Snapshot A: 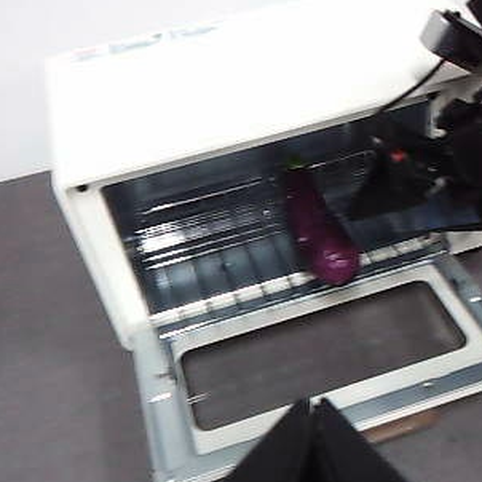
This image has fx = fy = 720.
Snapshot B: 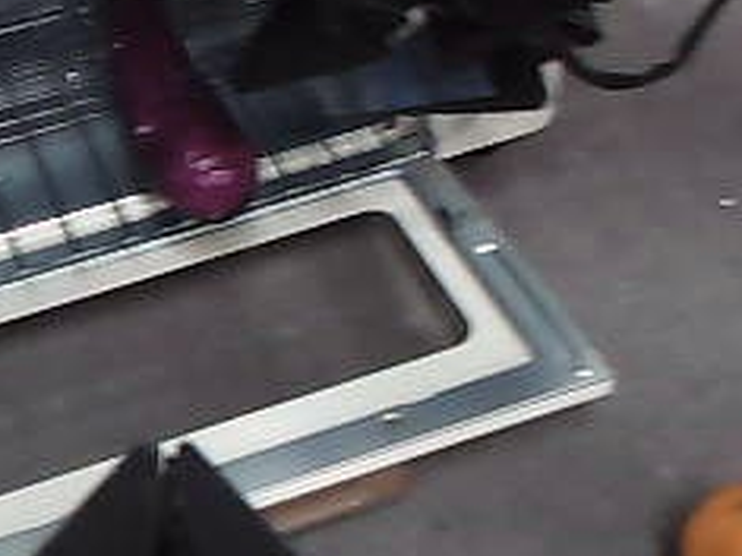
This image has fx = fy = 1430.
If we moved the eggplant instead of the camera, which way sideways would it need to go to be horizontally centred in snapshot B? right
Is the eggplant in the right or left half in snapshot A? right
